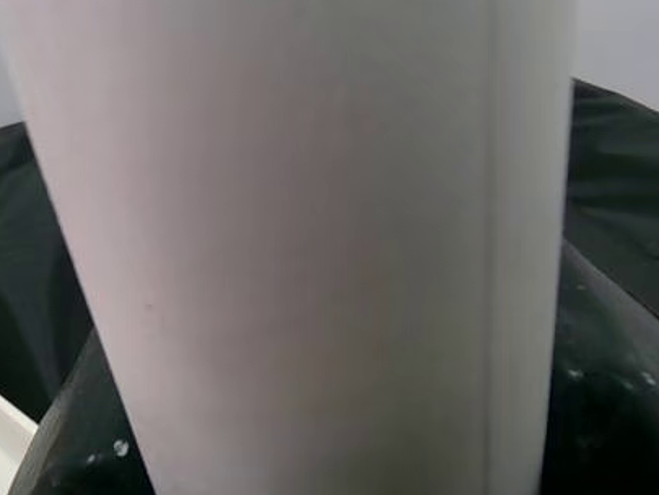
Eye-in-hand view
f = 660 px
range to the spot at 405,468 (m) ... 0.064
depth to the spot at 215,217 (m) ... 0.056
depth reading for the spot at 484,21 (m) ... 0.052
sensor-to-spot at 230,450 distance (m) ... 0.059
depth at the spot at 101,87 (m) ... 0.052
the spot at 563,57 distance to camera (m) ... 0.062
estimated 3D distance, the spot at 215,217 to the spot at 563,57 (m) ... 0.035
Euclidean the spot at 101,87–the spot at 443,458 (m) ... 0.046
